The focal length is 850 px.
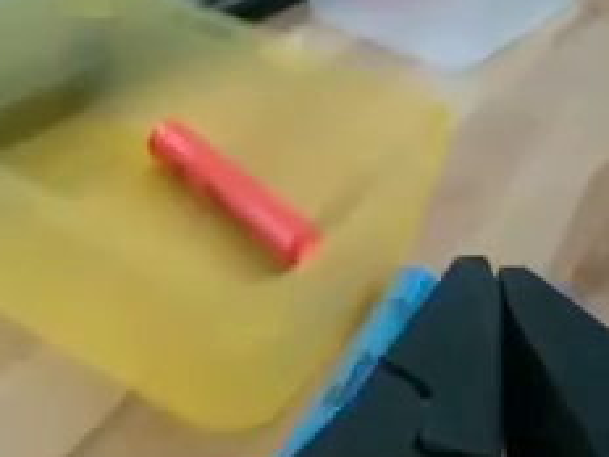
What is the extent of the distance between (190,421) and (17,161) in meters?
0.150

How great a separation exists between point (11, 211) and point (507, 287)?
0.620 feet

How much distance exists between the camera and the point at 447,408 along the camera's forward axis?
6.9 cm

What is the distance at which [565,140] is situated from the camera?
41.4 cm

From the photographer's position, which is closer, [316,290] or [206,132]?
[316,290]

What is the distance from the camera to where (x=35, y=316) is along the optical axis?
28.5cm

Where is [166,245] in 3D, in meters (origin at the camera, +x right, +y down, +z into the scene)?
(-0.050, 0.006, 0.328)

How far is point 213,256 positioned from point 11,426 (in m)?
0.091

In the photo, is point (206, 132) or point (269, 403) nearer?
point (269, 403)

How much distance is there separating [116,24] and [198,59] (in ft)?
0.137

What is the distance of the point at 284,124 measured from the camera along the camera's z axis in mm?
347

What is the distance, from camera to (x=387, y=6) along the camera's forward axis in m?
0.473

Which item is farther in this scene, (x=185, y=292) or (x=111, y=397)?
(x=111, y=397)

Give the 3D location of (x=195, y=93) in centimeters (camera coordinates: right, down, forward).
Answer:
(-4.5, -5.8, 36.6)

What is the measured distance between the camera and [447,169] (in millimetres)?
387

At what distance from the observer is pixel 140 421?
0.267 meters

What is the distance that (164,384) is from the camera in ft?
0.863
